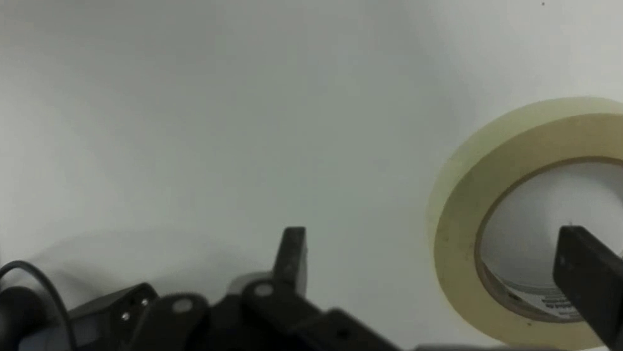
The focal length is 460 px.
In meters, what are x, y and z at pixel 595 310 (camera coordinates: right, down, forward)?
(0.082, 0.039, 0.129)

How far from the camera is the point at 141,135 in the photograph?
0.22 meters

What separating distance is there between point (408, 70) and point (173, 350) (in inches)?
5.55

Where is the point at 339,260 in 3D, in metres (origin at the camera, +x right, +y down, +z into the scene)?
(0.015, 0.043, 0.234)

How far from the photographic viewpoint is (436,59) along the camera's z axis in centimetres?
18.7

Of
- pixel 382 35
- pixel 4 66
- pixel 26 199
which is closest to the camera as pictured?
pixel 382 35

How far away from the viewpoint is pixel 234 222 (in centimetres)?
23.1

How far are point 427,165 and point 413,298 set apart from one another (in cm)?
7.6

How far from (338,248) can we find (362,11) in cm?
11.2

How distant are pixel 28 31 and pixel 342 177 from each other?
146 mm

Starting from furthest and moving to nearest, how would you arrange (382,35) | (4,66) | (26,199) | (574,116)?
(26,199), (4,66), (382,35), (574,116)

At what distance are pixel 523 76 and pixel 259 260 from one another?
15.1 cm

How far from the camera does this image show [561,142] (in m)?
0.17

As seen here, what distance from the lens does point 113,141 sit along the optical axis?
0.720ft

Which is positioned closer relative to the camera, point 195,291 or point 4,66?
point 4,66

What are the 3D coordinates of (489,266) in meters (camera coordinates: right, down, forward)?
(0.089, 0.045, 0.226)

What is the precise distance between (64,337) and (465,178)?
0.623 ft

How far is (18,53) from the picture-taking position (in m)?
0.21

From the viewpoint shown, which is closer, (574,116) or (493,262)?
(574,116)

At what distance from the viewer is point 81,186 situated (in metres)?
0.23

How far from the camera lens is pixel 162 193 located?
228mm

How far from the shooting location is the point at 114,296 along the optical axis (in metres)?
0.24

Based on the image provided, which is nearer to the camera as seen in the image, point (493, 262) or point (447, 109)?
point (447, 109)
